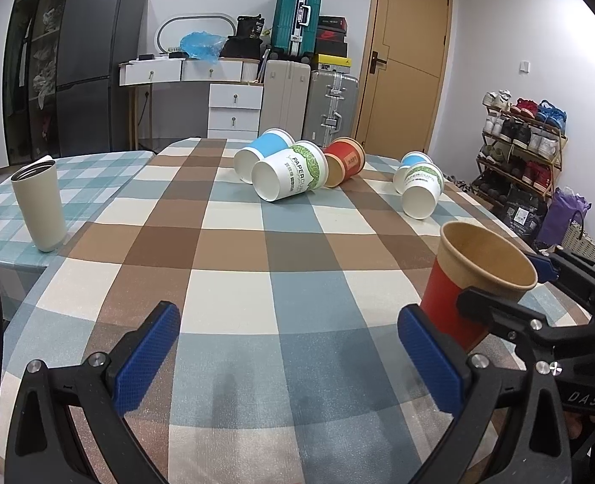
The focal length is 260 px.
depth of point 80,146 about 1.53 meters
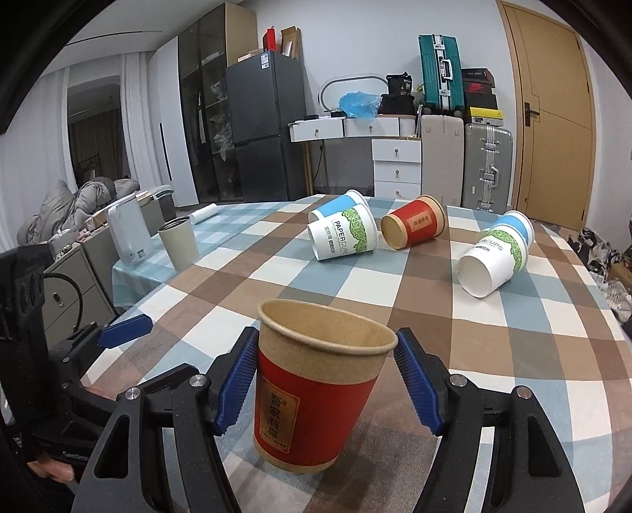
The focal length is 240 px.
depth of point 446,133 about 1.29 meters
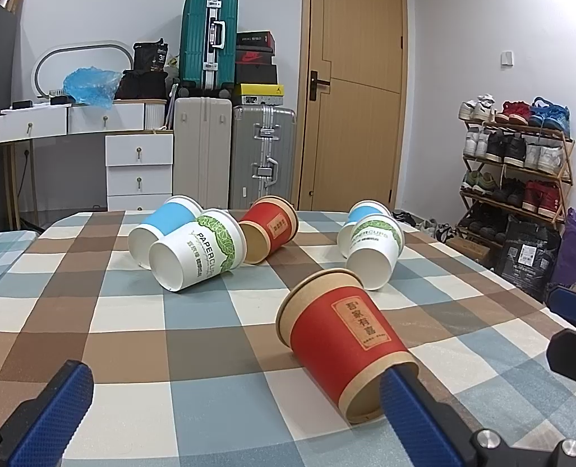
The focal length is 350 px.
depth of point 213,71 about 1.72 meters
